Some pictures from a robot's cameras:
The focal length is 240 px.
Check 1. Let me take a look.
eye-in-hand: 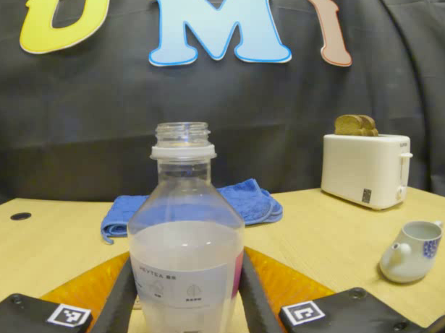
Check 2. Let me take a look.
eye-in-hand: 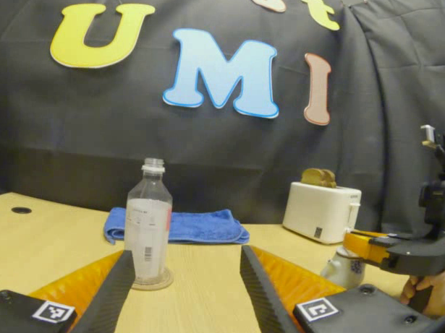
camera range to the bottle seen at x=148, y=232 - 11.4 inches
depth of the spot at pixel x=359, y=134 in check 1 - 18.4 inches
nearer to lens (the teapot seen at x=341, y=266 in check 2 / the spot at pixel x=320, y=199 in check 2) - The teapot seen at x=341, y=266 in check 2
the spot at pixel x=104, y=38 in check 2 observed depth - 22.3 inches
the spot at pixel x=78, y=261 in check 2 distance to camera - 12.2 inches
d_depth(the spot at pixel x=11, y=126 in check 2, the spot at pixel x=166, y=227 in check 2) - 7.1 inches
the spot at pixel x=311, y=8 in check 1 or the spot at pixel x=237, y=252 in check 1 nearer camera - The spot at pixel x=237, y=252 in check 1
